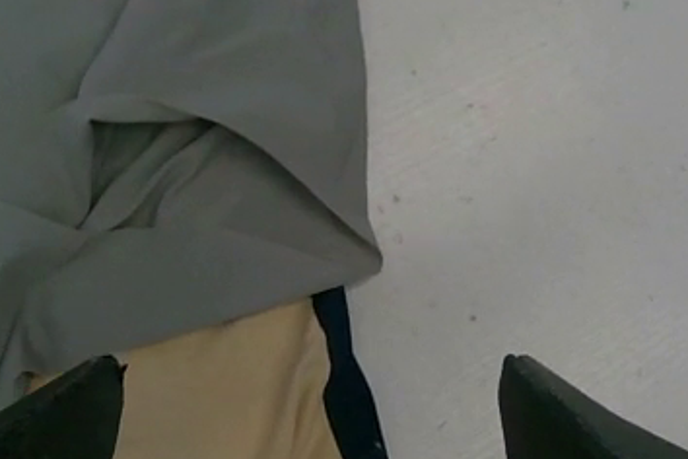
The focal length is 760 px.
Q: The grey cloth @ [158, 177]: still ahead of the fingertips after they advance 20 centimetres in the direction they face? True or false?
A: False
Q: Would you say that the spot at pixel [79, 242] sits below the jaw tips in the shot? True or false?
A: False
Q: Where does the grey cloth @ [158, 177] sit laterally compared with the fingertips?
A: Left by 2.5 inches
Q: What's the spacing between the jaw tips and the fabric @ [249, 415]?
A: 5.6 inches
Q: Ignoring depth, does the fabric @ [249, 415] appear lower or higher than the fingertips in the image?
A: Lower
